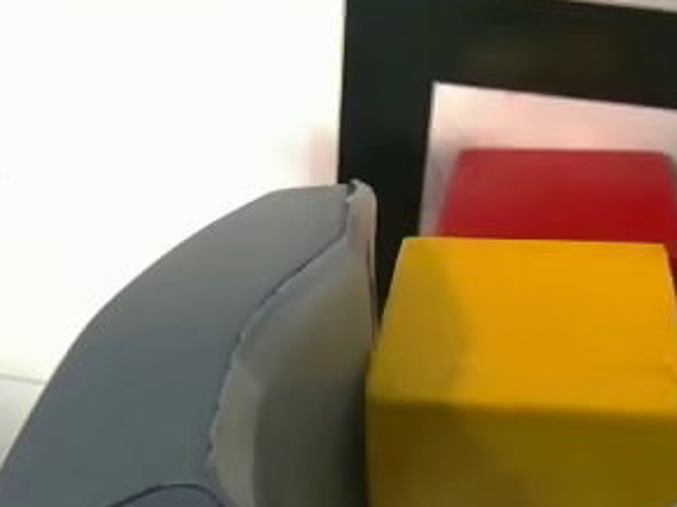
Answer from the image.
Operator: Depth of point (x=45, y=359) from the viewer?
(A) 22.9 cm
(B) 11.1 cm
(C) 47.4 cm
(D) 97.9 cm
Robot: (A)
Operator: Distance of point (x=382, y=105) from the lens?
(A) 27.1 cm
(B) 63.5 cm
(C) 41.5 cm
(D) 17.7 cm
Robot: (D)
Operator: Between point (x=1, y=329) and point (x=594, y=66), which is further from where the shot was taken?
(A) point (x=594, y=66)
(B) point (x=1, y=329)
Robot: (B)
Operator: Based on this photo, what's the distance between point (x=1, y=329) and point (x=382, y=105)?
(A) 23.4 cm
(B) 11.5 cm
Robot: (B)
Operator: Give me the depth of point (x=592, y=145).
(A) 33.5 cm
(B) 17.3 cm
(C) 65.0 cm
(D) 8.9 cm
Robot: (B)
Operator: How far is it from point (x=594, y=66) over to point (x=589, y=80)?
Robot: 0.3 cm
